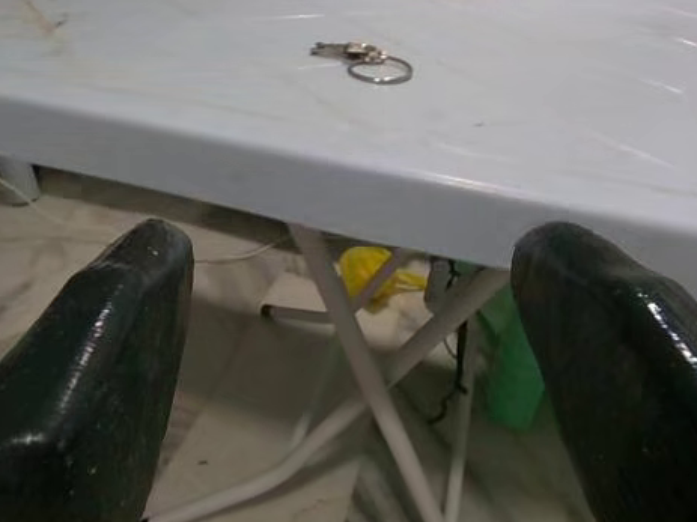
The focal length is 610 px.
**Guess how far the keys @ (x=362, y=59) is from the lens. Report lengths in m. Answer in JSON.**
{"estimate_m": 0.369}

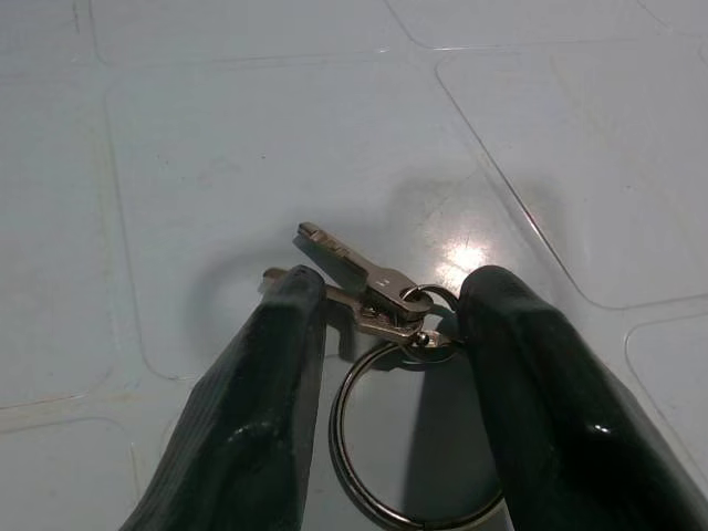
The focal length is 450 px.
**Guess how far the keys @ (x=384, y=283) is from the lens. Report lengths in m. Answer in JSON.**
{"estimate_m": 0.113}

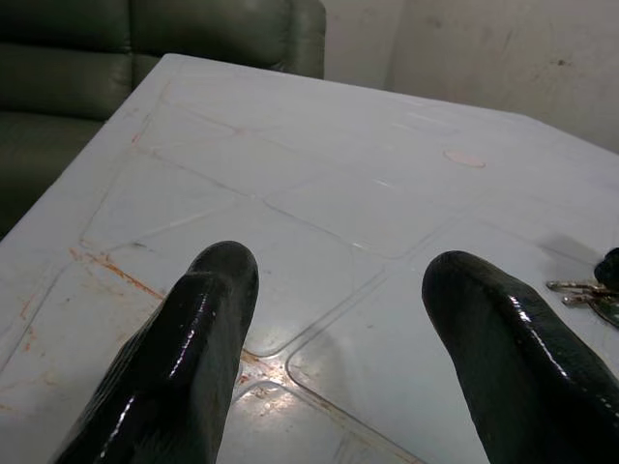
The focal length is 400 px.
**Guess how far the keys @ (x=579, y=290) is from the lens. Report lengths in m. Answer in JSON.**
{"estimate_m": 0.254}

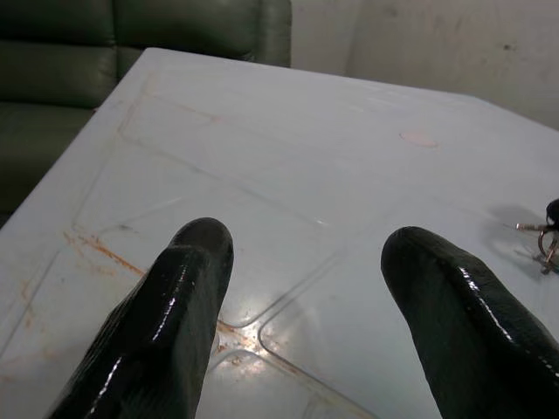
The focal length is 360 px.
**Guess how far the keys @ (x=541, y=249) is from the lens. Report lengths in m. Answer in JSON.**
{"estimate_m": 0.273}

